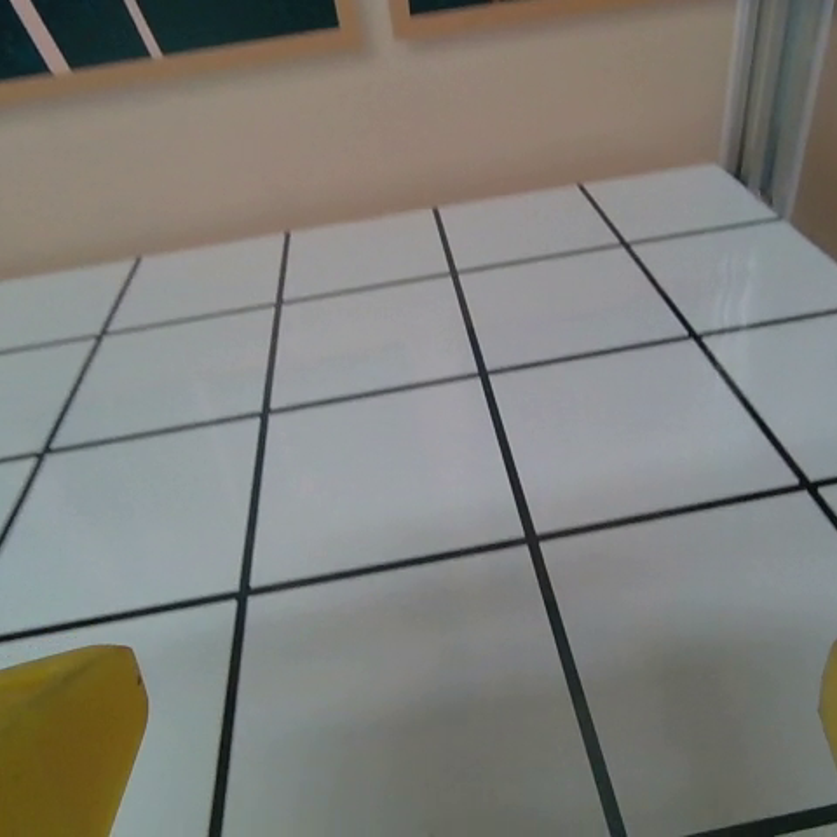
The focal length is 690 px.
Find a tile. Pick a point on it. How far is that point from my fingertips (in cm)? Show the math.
Where the fingertips would meet: at (482, 679), depth ≈ 9.3 cm
Tile: at (407, 710), depth ≈ 19.5 cm
Ahead = object depth - fingertip depth = 19.5 - 9.3 = 10.2 cm
Right of the fingertips ≈ -1.9 cm
Down from the fingertips ≈ 4.6 cm
Total distance = √(ahead² + right² + down²) = √(10.2² + (-1.9)² + 4.6²) = 11.3 cm
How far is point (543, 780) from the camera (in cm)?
17.6
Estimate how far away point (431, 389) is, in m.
0.309
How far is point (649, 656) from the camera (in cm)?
20.0
